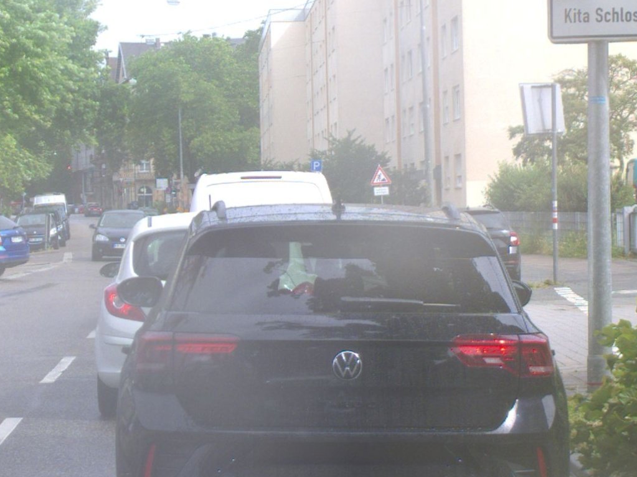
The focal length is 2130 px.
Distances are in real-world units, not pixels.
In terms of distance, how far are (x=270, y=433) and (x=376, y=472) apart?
0.41m

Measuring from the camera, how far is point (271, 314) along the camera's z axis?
7945mm

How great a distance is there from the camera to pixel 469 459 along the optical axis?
26.1ft

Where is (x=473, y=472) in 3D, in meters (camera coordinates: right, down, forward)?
(0.57, 0.85, 7.85)

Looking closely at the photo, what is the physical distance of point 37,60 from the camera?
65.6 metres

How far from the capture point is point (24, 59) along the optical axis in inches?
2623

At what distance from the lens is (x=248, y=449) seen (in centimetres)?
786

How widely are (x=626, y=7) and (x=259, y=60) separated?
2714mm

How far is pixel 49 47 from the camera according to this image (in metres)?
65.9

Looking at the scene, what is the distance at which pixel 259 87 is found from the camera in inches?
633

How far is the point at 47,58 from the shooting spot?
2585 inches

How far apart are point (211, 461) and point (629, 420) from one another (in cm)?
286

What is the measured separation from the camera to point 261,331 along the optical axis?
799 cm

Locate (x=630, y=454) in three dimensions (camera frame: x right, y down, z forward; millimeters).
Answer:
(1433, 991, 9879)

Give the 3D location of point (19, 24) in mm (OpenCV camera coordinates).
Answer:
(-9248, -6601, 65791)
